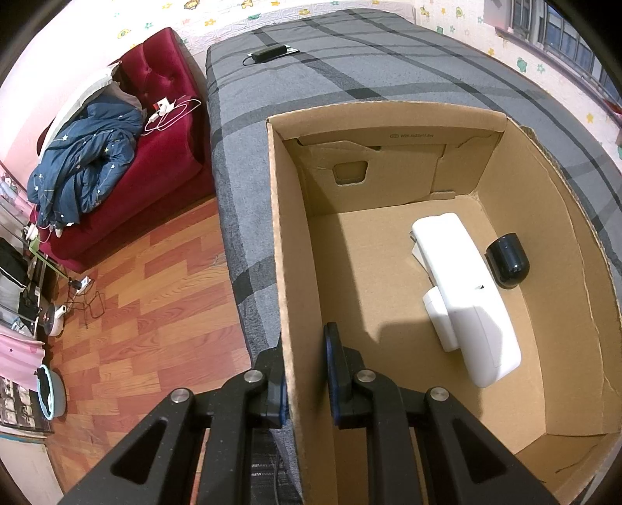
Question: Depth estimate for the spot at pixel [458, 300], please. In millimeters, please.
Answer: ~136 millimeters

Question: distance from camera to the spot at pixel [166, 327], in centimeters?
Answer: ~86.0 centimeters

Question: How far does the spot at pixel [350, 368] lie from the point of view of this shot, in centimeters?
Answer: ~8.3 centimeters

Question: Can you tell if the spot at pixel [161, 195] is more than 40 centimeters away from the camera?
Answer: yep

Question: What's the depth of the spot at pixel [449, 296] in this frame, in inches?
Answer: ~5.6 inches

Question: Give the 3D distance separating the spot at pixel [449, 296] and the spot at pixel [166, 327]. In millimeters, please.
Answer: ~1020 millimeters

